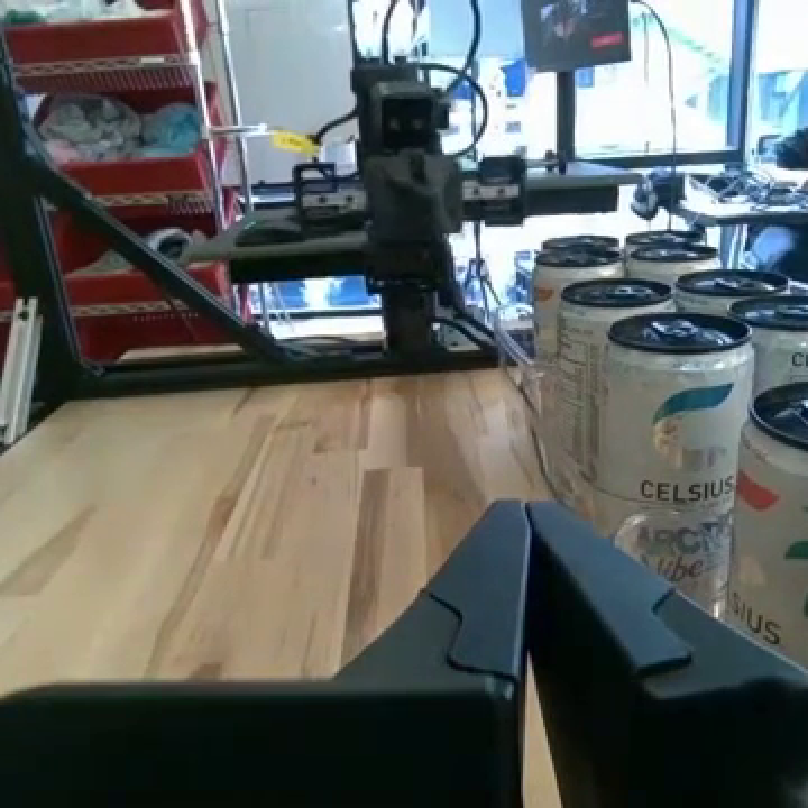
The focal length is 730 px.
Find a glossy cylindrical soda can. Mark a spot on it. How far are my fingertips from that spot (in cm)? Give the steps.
Where the fingertips would meet: at (533, 529), depth ≈ 10.9 cm
Glossy cylindrical soda can: at (710, 290), depth ≈ 35.2 cm
Forward = object depth - fingertip depth = 35.2 - 10.9 = 24.3 cm
Right of the fingertips ≈ 10.9 cm
Down from the fingertips ≈ -7.4 cm
Total distance = √(forward² + right² + down²) = √(24.3² + 10.9² + (-7.4)²) = 27.6 cm
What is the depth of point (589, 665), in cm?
7.1
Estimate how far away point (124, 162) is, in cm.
247.1
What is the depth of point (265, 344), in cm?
75.9
